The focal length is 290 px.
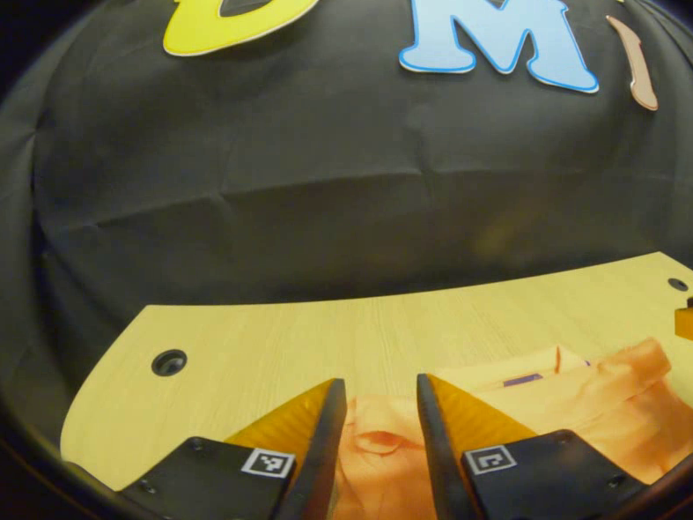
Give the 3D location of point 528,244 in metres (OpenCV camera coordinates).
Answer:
(0.298, -0.028, 0.393)

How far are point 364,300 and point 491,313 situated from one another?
0.579 ft

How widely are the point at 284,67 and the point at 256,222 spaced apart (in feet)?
0.93

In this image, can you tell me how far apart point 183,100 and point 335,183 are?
0.33 metres

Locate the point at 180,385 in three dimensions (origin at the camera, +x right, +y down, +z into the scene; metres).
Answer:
(-0.198, 0.164, 0.256)

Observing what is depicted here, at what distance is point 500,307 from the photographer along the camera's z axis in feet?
1.08

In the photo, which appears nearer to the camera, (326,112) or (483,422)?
(483,422)

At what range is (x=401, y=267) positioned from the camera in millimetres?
430

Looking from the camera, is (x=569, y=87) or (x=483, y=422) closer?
(x=483, y=422)

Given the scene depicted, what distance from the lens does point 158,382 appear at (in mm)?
257

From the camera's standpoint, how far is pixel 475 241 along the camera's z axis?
402mm

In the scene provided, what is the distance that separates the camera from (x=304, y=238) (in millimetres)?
423

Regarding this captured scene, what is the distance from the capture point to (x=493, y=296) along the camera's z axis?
1.169ft

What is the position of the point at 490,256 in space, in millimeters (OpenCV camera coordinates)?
(229, -5, 410)

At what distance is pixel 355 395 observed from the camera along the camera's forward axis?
242 millimetres

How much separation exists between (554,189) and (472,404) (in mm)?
414

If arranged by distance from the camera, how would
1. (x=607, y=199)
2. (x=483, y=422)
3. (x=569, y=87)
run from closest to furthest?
(x=483, y=422)
(x=569, y=87)
(x=607, y=199)

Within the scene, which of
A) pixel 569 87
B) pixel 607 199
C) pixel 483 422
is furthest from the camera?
pixel 607 199

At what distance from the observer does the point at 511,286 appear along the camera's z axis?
369 mm

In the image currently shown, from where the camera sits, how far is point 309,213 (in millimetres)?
409

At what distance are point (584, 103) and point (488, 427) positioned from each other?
0.54 m

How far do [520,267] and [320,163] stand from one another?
37.7 cm

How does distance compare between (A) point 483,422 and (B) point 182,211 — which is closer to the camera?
(A) point 483,422
